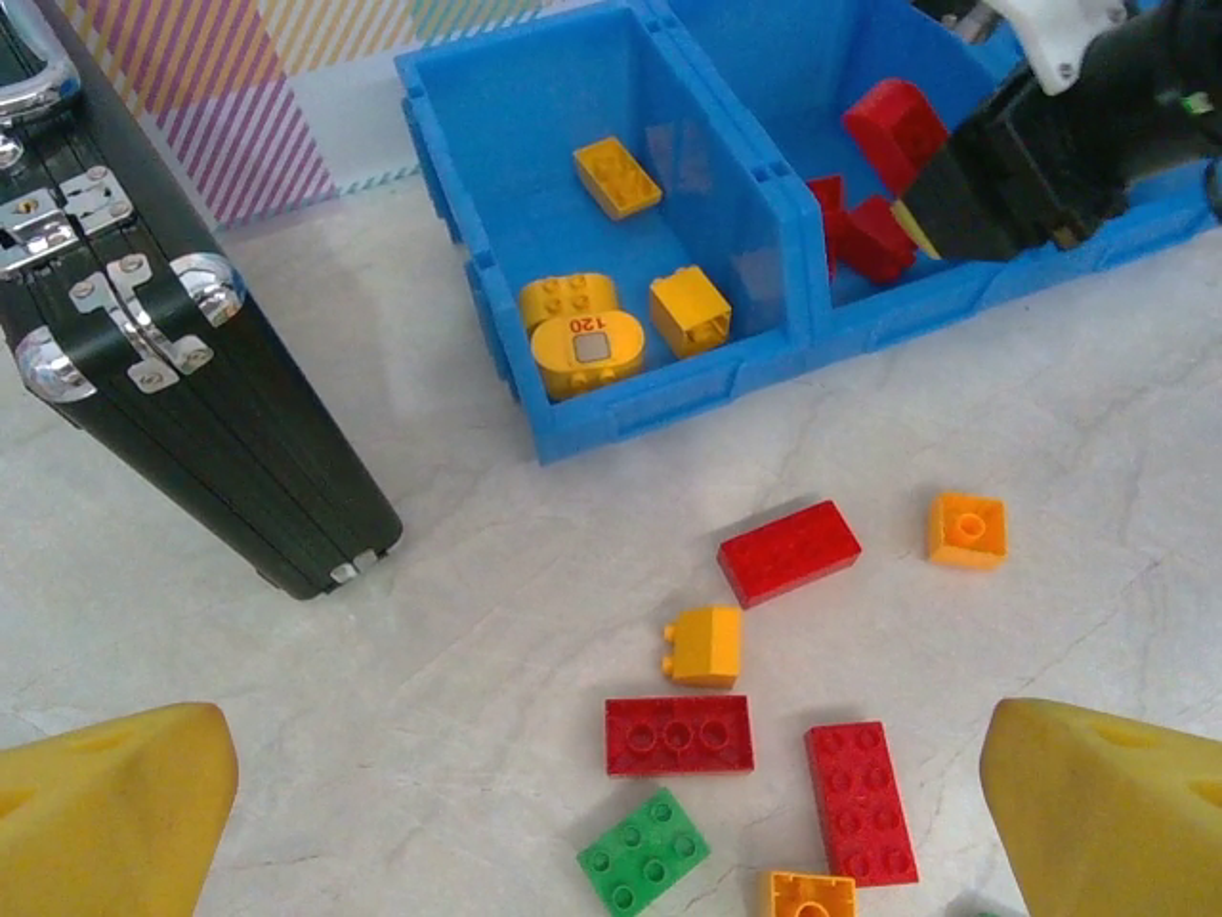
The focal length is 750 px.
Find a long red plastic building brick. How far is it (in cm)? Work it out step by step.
Pixel: (867, 841)
Endpoints: (819, 813), (899, 798)
Apparent size = sqrt((899 - 819)**2 + (813 - 798)**2) = 81 px
Real size ~ 3.5 cm
Distance from the camera = focal length * real size / apparent size = 750 * 3.5 / 81 = 32.4 cm
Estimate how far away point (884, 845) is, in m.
0.308
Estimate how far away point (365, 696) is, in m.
0.364
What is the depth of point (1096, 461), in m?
0.407
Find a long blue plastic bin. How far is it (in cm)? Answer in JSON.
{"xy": [728, 94], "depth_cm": 39.7}
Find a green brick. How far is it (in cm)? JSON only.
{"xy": [655, 845], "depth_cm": 31.1}
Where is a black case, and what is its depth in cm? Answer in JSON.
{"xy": [138, 333], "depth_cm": 21.0}
